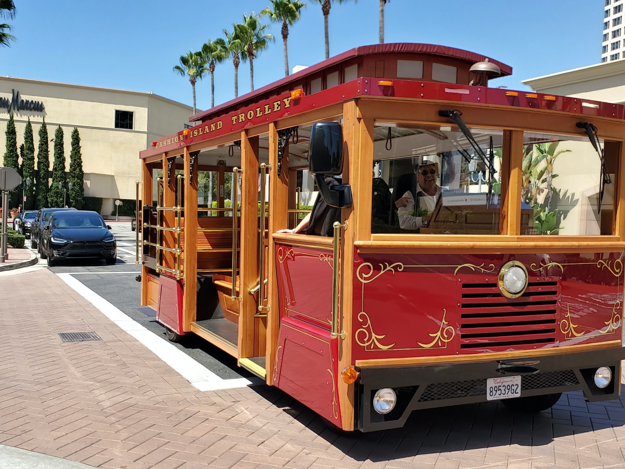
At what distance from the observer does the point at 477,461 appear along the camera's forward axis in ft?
13.7

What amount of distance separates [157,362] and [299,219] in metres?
2.35

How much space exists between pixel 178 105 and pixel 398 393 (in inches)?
2445

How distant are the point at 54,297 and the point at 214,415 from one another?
784 cm

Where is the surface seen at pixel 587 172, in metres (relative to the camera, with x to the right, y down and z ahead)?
(2.10, -0.47, 4.66)

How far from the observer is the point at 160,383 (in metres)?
6.05

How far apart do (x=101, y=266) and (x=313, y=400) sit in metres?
14.8

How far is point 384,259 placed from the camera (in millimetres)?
4019

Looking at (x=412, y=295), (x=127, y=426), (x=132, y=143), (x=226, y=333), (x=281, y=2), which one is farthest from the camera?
(x=132, y=143)

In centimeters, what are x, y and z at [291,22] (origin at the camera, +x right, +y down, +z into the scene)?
(-127, -1260, 3669)

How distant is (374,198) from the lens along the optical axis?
410cm

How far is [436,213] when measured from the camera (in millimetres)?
4305

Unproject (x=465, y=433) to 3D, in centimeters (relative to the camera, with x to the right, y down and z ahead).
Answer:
(119, 155, 478)

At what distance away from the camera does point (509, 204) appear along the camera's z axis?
4330 mm

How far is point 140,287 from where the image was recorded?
41.0 ft

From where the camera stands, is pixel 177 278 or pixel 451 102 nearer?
pixel 451 102

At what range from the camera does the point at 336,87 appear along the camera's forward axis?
13.6 ft

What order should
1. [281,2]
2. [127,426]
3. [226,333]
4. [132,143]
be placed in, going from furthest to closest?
1. [132,143]
2. [281,2]
3. [226,333]
4. [127,426]

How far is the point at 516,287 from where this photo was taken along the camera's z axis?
4271mm

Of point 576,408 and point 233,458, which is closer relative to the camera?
point 233,458

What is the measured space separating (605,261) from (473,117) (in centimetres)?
157

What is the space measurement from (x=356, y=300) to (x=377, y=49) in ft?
6.29

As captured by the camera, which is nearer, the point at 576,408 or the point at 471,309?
the point at 471,309
